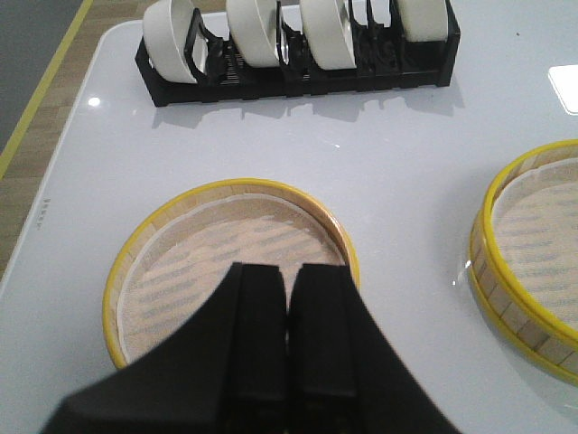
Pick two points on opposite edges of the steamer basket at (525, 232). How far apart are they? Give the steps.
Real span ≈ 17.9 cm
Opposite edges: (523, 155), (523, 353)
Apparent span = 353 - 155 = 198 px
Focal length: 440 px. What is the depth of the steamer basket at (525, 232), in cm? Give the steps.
Depth = focal length · real span / apparent span = 440 · 17.9 / 198 = 39.8 cm
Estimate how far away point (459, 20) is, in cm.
67.3
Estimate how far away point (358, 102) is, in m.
0.588
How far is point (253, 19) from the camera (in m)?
0.540
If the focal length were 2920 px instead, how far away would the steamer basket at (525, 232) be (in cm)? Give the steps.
Depth = focal length · real span / apparent span = 2920 · 17.9 / 198 = 264.0 cm
